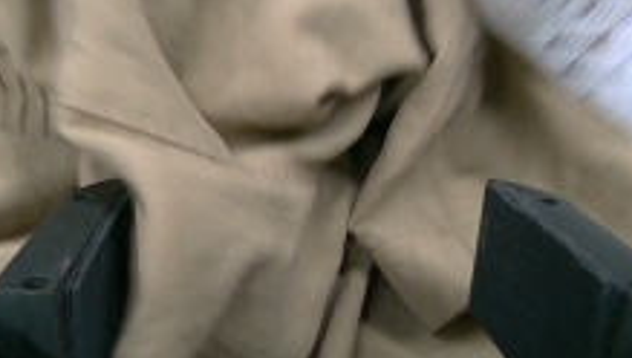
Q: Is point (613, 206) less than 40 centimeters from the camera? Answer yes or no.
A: yes
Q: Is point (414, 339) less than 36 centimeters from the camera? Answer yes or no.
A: yes
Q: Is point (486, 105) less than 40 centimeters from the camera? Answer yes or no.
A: yes
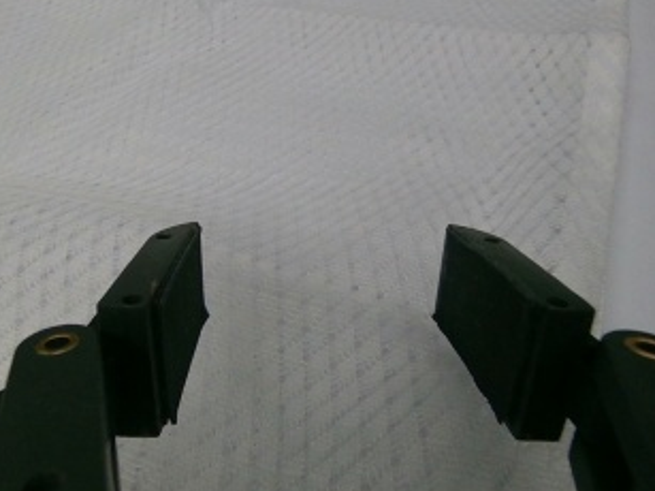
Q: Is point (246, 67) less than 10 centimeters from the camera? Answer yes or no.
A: no
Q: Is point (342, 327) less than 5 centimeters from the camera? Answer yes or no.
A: no
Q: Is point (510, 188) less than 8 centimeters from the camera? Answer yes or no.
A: no
